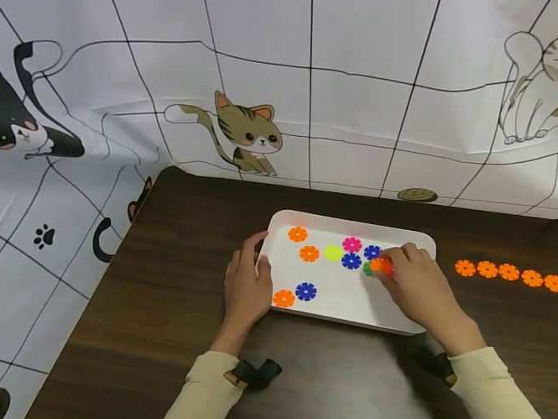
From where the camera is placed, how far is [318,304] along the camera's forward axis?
0.612m

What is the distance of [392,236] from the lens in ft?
2.189

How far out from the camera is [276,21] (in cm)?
43.1

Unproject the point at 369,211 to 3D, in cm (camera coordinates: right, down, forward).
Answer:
(16.4, 0.5, 72.3)

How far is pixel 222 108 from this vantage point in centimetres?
57.7

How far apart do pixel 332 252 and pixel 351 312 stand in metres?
0.118

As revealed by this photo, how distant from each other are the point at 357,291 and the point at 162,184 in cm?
41.5

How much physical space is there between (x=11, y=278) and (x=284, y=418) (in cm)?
37.7

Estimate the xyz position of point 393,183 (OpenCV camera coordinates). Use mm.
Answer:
(178, -44, 619)

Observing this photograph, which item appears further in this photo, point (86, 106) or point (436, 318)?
point (86, 106)

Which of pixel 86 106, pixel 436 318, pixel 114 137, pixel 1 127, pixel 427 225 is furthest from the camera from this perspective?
pixel 427 225

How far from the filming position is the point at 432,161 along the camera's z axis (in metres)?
0.546

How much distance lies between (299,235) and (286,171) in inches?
4.93

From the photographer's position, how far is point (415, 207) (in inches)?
28.59

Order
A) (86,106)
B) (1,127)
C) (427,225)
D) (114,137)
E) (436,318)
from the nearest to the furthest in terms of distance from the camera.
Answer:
1. (1,127)
2. (436,318)
3. (86,106)
4. (114,137)
5. (427,225)

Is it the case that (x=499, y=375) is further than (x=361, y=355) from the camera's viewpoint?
No

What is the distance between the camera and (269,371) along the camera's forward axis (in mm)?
535

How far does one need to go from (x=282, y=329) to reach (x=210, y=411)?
0.169m

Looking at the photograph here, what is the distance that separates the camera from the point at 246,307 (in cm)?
54.3

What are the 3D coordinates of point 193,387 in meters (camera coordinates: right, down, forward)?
(-0.096, 0.225, 0.461)

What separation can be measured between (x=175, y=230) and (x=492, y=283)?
532mm

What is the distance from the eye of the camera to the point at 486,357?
423mm

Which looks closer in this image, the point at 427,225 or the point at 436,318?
the point at 436,318
